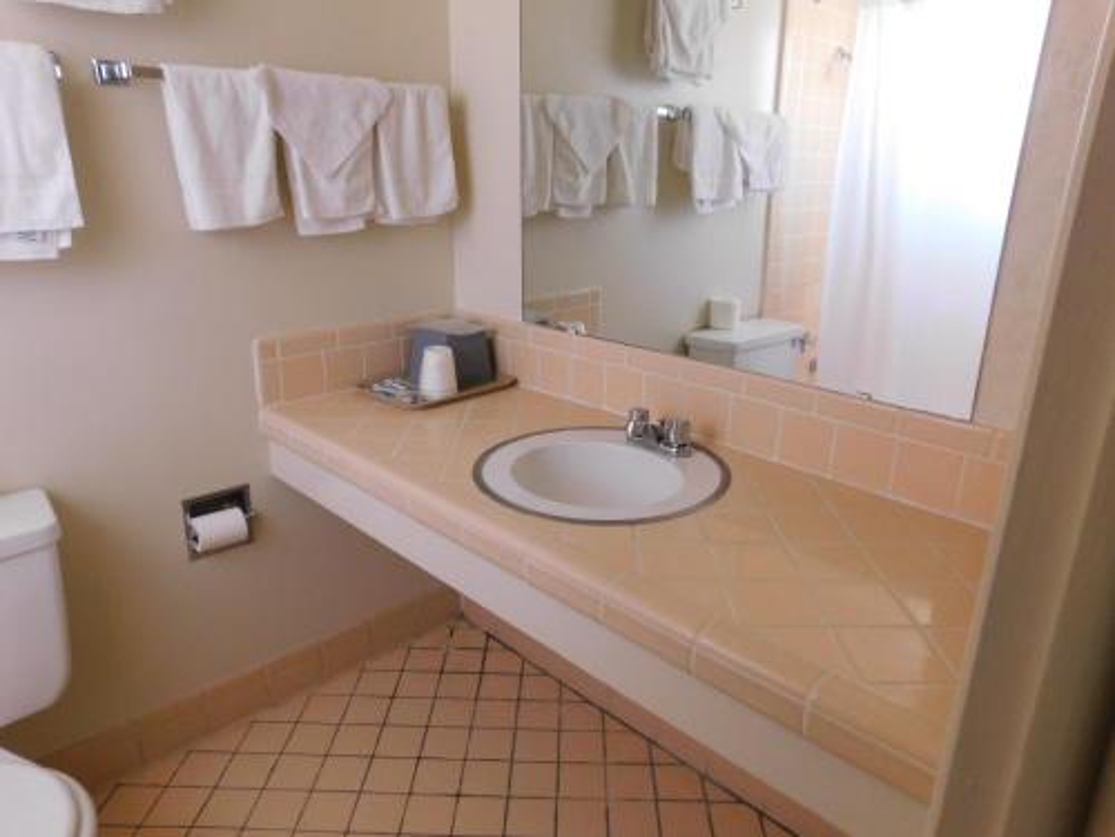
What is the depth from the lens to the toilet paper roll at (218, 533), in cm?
174.4
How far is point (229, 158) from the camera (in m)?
1.521
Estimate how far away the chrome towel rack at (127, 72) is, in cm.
141.6
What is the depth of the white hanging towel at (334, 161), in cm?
165.8
